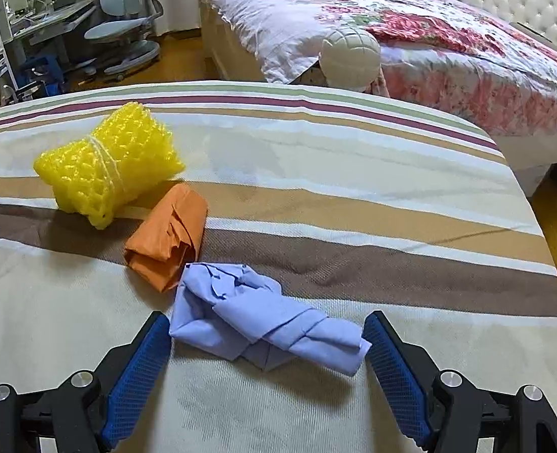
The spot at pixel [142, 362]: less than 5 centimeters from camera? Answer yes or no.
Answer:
no
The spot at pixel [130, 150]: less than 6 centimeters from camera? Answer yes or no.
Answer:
no
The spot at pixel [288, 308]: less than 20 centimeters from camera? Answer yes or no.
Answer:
yes
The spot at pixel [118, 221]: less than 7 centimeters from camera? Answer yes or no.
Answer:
no
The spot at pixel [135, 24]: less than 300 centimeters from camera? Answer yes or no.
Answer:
yes
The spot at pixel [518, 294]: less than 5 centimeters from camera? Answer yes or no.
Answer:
no
